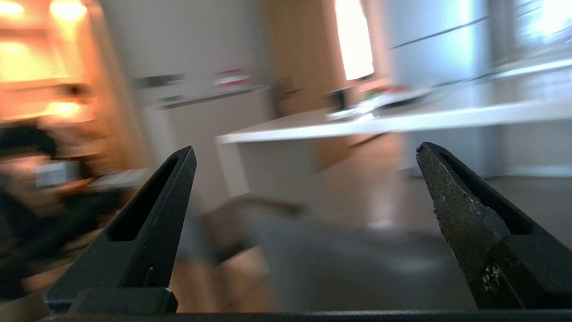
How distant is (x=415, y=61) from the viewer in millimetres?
2236

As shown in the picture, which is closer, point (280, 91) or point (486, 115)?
point (486, 115)

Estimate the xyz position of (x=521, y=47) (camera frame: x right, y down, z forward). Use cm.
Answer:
(181.8, -89.4, 219.3)

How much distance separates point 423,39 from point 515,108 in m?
1.886

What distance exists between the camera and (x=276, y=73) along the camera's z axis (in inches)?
122.70

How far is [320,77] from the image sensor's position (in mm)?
3432

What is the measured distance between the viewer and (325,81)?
3.491 metres

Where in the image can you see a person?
(27, 197)

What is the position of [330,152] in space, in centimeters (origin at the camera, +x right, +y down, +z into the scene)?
(54.4, -13.4, 357.0)

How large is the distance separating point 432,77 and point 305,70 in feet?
4.829

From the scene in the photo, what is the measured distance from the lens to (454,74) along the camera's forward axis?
6.787ft

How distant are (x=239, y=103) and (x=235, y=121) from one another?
0.606 ft

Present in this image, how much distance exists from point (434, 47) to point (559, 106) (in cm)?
187.1

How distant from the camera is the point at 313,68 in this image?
11.007 ft

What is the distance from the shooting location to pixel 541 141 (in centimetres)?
192.5

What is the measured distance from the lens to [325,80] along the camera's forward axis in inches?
137.42

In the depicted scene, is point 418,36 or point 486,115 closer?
point 486,115

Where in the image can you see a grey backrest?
(339, 268)
